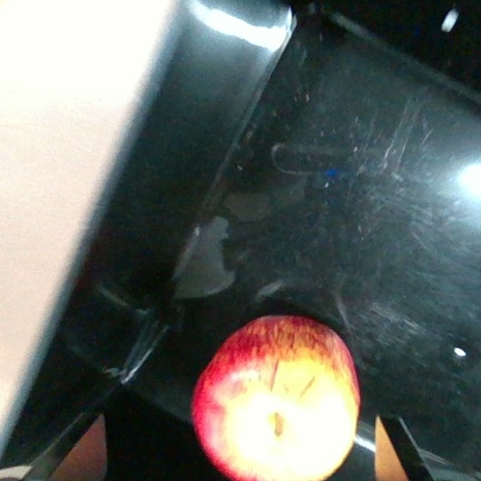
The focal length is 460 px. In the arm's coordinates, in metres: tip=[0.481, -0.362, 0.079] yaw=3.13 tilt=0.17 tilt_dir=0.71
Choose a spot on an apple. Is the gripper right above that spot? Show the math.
Apple: pixel (274, 399)
Going straight down, the gripper lands at: (250, 412)
Gap right in the image ≈ 0.009 m
Gap up in the image ≈ 0.006 m
Image right, in the arm's axes = (cos(yaw), sin(yaw)) = (cos(3.13), sin(3.13)) = (-1.000, 0.012)
Image up, in the arm's axes = (-sin(yaw), cos(yaw)) = (-0.012, -1.000)
Move = gap right · image right + gap up · image up = 0.009 · (-1.000, 0.012) + 0.006 · (-0.012, -1.000) = (-0.009, -0.006) m
Goal = tip + move = (0.481, -0.362) + (-0.009, -0.006) = (0.472, -0.368) m
Length of the move = √((-0.009)² + (-0.006)²) = 0.011 m
Lined up (within 0.02 m)? 0.011 < 0.02, so yes
